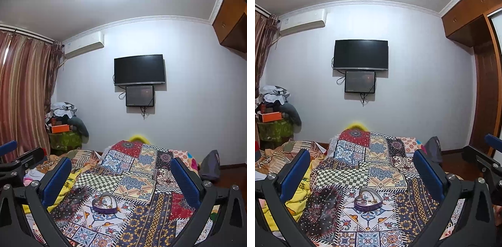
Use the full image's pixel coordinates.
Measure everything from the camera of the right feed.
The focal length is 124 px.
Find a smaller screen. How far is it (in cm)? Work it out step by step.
Location: (360, 82)
Opposite edges: (345, 81), (375, 82)
Size in pixels = sqrt((375 - 345)**2 + (82 - 81)**2) = 30 px
Actual size ~ 38.9 cm
Distance = focal length * actual size / size in pixels = 124 * 38.9 / 30 = 160.8 cm
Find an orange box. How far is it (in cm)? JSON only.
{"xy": [272, 116], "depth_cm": 128.0}
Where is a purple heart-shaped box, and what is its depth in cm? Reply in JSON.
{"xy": [368, 201], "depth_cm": 36.5}
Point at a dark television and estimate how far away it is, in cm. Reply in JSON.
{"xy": [360, 55], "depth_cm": 150.7}
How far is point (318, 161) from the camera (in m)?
0.758
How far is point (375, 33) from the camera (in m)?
1.506
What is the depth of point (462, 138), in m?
1.722
